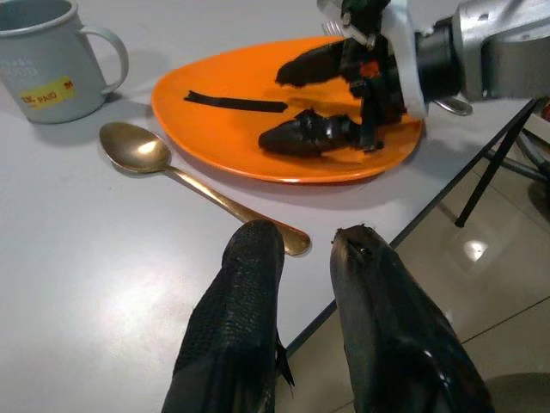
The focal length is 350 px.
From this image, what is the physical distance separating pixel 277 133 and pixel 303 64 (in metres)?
0.074

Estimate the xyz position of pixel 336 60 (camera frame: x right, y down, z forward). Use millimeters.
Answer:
(46, -112, 268)

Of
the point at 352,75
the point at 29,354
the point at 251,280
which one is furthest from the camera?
the point at 352,75

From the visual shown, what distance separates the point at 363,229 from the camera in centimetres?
9.2

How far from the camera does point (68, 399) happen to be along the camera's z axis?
0.551 ft

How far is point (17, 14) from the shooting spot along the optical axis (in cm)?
29.9

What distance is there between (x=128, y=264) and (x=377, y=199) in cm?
16.8

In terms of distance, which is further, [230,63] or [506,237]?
[506,237]

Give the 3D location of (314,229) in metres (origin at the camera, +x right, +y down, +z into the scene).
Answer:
(0.025, 0.014, 0.227)

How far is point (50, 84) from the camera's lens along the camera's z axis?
28.8 cm

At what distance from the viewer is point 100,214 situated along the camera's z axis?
24.5cm

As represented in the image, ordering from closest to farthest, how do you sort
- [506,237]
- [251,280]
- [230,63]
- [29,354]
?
[251,280]
[29,354]
[230,63]
[506,237]

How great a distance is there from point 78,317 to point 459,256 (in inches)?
38.58

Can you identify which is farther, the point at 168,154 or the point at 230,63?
the point at 230,63

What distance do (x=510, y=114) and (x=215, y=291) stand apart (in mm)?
336

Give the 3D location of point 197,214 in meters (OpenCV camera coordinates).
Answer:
(-0.054, 0.005, 0.241)

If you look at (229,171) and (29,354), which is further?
(229,171)

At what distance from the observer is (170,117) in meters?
0.292

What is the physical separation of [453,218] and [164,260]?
102.2 centimetres

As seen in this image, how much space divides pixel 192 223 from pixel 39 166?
0.476 ft

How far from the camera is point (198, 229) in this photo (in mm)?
233

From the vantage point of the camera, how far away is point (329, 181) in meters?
0.252

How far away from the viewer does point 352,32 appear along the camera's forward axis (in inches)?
8.33
